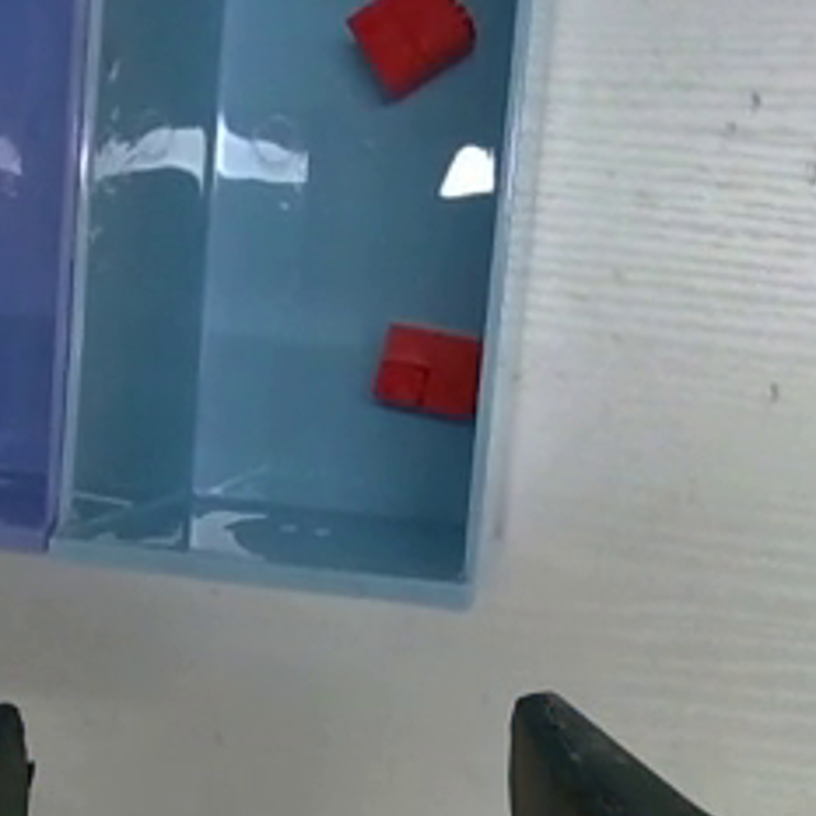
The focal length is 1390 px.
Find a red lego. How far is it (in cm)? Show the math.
Location: (415, 33)
Edge pixels: (370, 60), (461, 1)
Span in pixels = √((461 - 370)² + (60 - 1)²) = 108 px
Real span ≈ 2.1 cm
Distance = focal length × real span / span in pixels = 1390 × 2.1 / 108 = 27.0 cm
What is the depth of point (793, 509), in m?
0.28
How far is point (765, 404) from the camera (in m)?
0.28
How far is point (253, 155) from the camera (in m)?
0.30
